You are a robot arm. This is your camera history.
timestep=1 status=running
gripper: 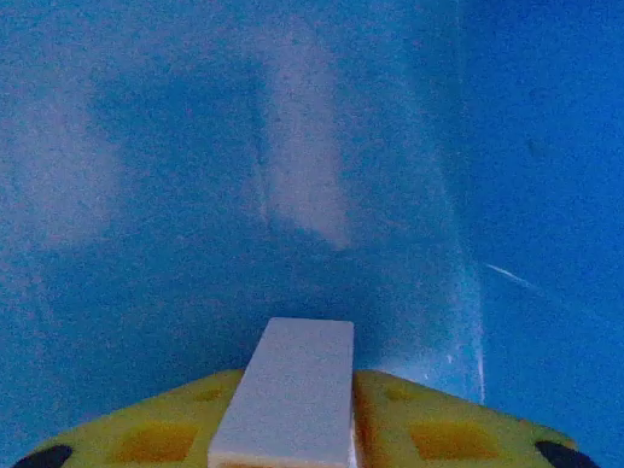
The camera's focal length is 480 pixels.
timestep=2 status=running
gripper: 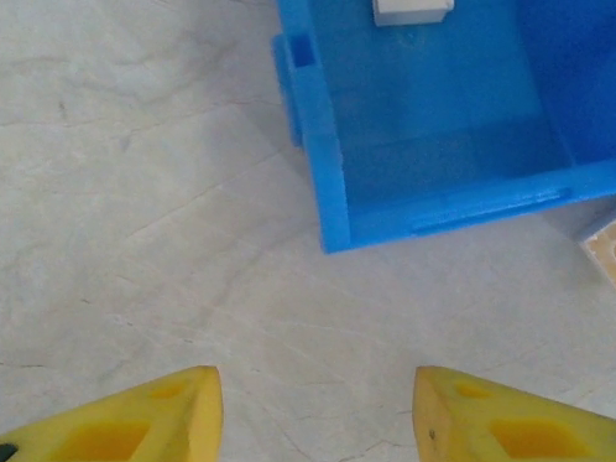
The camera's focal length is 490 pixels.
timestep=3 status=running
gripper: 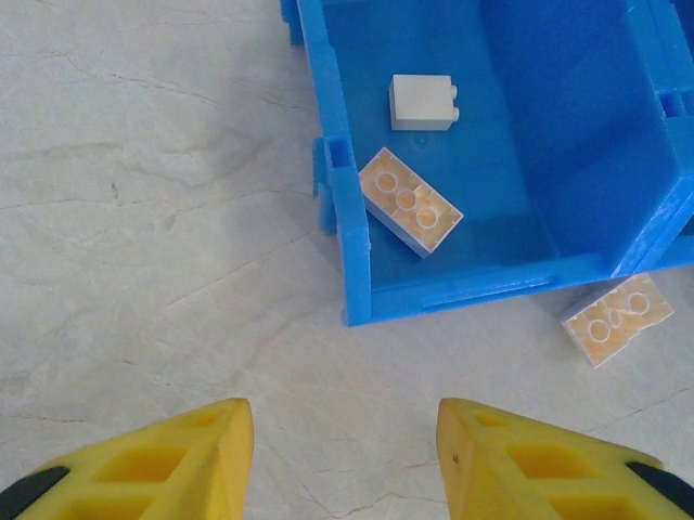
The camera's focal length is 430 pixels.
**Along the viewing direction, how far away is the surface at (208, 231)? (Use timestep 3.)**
26.9cm

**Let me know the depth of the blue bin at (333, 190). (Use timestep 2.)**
17.8cm

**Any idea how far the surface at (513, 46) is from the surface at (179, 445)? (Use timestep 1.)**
8.3cm

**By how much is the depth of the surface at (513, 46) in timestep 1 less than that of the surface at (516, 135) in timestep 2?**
18.8cm

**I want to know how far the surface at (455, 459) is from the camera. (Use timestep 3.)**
8.0cm

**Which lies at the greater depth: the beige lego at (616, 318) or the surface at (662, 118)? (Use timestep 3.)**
the beige lego at (616, 318)

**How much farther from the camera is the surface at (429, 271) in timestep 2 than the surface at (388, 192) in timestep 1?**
17.2cm

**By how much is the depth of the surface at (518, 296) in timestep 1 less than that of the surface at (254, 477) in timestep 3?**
15.6cm

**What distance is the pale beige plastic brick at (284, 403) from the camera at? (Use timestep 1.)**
7.0cm

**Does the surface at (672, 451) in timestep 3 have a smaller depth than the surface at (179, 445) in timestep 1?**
no

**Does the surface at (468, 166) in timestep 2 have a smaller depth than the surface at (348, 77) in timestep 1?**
no

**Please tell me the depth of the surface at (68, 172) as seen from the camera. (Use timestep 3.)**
27.0cm

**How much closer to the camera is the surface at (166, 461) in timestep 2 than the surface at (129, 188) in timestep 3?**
20.8cm

